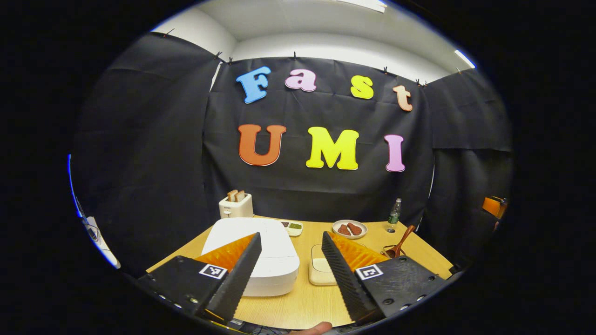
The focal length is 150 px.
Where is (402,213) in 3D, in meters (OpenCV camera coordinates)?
(0.757, 0.354, 0.835)

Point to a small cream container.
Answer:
(320, 270)

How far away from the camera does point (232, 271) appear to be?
0.218 ft

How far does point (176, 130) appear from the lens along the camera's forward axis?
607 mm

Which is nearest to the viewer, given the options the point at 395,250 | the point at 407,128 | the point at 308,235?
the point at 395,250

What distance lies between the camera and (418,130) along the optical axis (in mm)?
794

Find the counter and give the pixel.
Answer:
(298,302)

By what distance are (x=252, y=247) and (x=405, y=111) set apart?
48.99 inches

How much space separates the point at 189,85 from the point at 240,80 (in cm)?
37.9

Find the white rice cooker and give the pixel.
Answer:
(264, 255)

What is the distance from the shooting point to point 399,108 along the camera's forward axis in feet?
2.662

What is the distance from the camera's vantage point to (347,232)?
2.102 ft

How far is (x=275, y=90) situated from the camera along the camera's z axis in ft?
2.725

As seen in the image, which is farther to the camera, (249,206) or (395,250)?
(249,206)

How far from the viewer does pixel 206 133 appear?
82.2 centimetres

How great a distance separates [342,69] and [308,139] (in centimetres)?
68.4

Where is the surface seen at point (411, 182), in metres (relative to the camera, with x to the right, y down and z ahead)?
(0.804, 0.096, 0.818)

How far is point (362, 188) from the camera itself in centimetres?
87.4

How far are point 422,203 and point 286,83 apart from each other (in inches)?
53.95

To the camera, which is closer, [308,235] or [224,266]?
[224,266]
